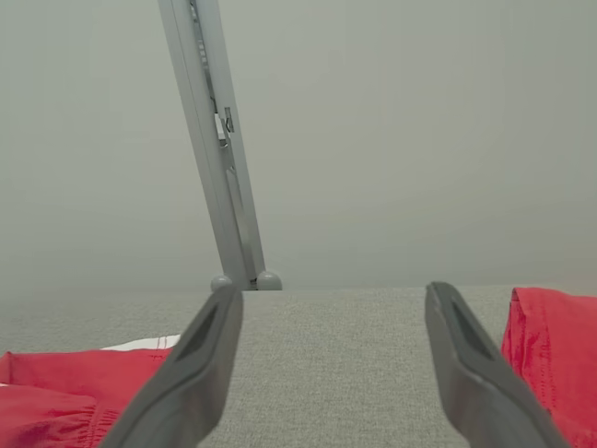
How far off is the garment near x=6, y=419 from whoever took this picture? Roughly is fine. Reply in plain English.
About 22 cm.
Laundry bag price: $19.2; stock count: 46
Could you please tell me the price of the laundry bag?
The laundry bag costs $19.2.
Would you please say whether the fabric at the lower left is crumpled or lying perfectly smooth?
Crumpled
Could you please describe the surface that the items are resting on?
A grey, fabric-like surface
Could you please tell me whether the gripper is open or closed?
The gripper is open.
